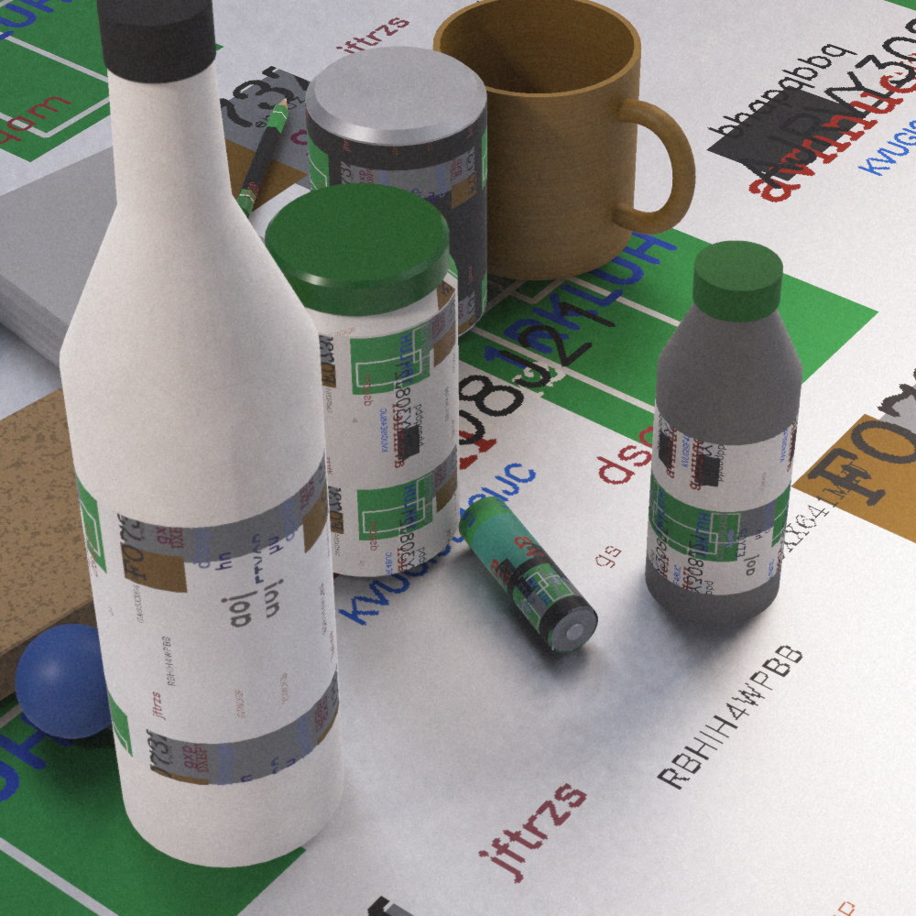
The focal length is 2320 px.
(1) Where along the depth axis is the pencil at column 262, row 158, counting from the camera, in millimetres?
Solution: Approximately 1091 mm.
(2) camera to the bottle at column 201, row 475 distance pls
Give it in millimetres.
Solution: Approximately 661 mm.
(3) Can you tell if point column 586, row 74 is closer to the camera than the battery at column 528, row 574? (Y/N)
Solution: N.
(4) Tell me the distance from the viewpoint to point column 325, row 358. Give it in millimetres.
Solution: Approximately 806 mm.
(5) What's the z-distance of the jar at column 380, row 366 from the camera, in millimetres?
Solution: Approximately 808 mm.
